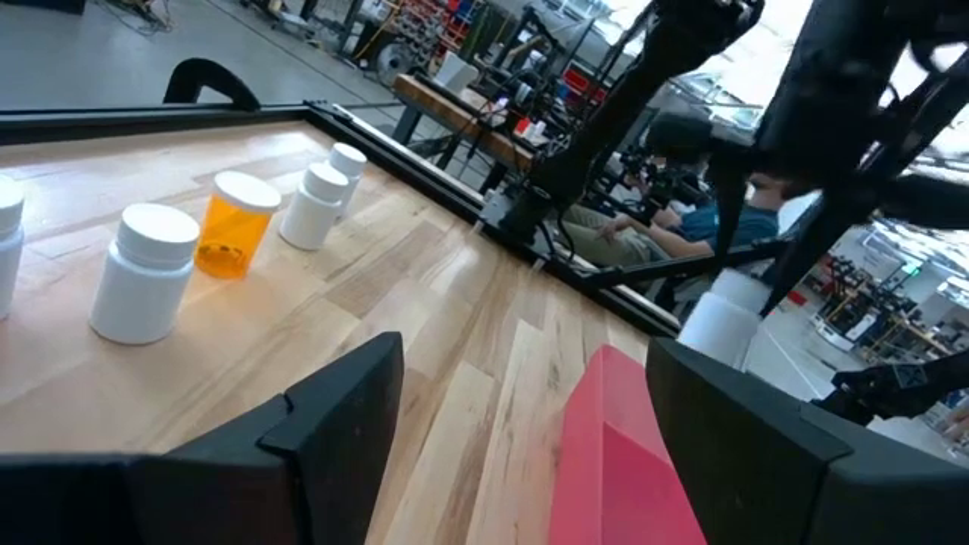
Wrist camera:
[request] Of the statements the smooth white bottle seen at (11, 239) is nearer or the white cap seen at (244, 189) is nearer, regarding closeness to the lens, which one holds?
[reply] The smooth white bottle is nearer
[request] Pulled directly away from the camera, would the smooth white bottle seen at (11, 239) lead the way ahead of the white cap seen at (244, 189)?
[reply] No
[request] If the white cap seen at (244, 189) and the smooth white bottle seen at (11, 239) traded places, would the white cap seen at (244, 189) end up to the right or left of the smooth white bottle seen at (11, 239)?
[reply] Left
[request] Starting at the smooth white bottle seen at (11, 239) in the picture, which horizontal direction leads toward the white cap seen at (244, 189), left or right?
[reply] Right
